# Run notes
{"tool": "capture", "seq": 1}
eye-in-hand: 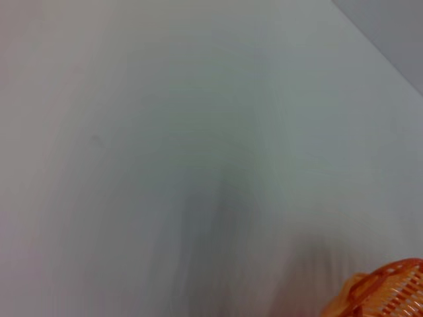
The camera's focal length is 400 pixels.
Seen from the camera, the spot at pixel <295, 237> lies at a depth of 23.5 cm.
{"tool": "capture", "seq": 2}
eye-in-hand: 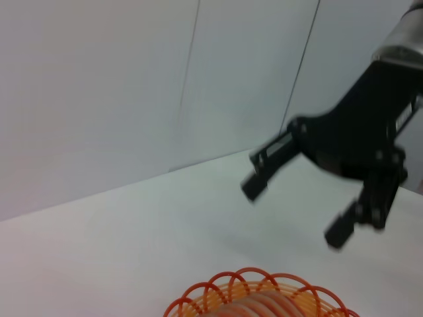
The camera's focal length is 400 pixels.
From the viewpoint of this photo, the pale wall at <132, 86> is 51.2 cm away.
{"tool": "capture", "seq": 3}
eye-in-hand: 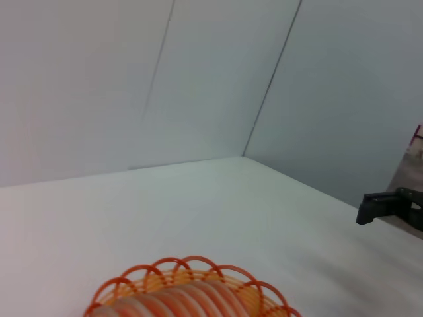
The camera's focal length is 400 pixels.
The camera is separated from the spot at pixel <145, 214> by 51.1 cm.
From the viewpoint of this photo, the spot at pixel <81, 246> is 40.3 cm away.
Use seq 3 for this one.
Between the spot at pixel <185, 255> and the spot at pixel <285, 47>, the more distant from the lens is the spot at pixel <285, 47>.
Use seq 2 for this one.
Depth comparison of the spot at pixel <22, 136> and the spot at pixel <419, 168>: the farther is the spot at pixel <419, 168>.
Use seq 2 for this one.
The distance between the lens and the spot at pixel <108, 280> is 38.4 cm.
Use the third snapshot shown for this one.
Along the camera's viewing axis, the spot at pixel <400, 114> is 84.4 cm out.
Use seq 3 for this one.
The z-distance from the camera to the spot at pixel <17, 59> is 40.8 cm.
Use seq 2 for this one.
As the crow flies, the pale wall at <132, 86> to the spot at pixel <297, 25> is 45.5 cm.
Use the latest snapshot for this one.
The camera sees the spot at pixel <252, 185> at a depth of 77.0 cm.
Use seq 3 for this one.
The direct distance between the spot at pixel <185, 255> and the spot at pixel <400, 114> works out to 61.5 cm.
